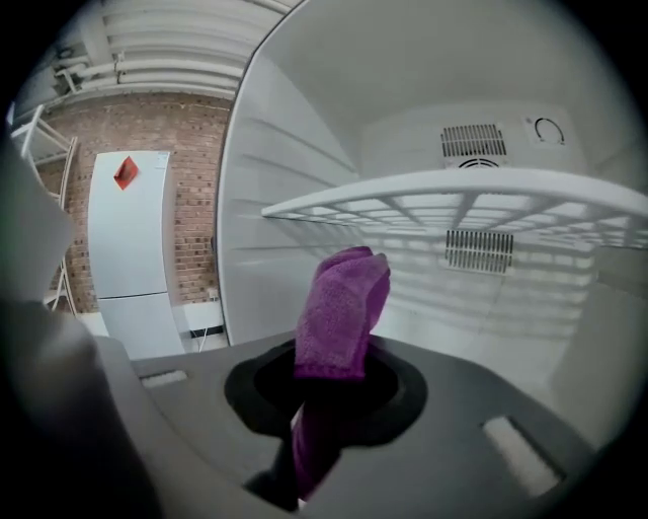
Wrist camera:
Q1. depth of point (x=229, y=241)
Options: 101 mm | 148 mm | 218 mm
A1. 101 mm

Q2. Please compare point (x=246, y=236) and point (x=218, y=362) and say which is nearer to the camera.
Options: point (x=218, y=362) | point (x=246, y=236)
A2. point (x=218, y=362)

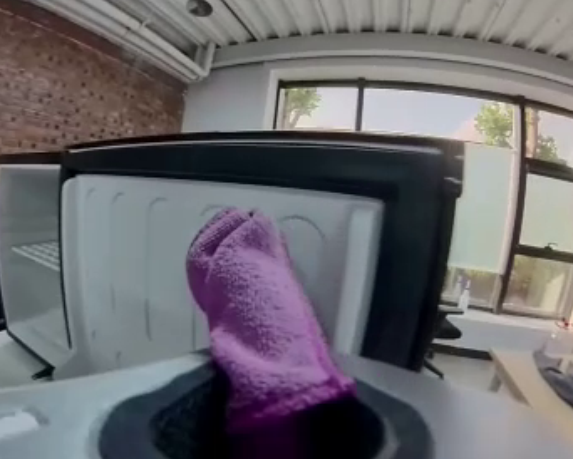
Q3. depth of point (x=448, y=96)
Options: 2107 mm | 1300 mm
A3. 2107 mm

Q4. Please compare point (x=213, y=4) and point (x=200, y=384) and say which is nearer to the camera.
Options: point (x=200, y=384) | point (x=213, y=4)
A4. point (x=200, y=384)

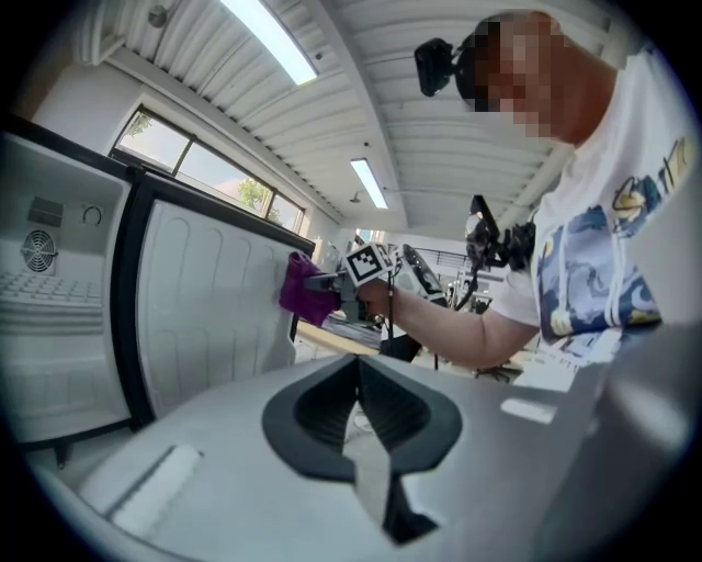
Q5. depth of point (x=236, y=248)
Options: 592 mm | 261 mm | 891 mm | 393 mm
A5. 261 mm

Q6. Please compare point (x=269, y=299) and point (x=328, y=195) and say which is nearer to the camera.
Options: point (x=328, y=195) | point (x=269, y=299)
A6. point (x=269, y=299)

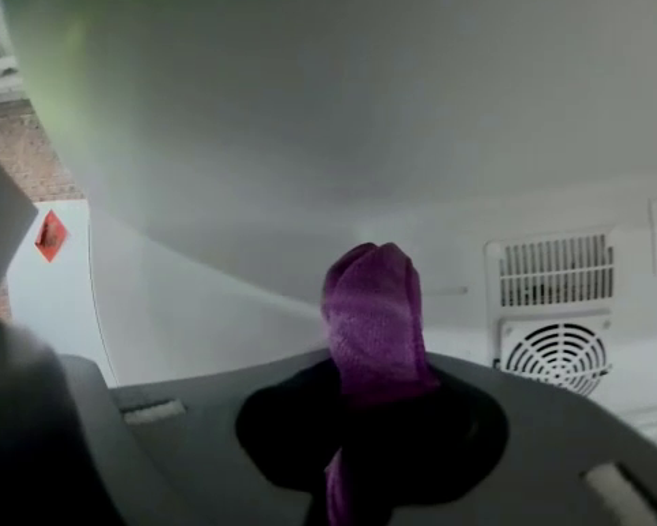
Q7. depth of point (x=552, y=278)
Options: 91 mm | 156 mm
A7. 91 mm

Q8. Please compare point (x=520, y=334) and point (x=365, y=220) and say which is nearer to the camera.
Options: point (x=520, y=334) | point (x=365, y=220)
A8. point (x=520, y=334)

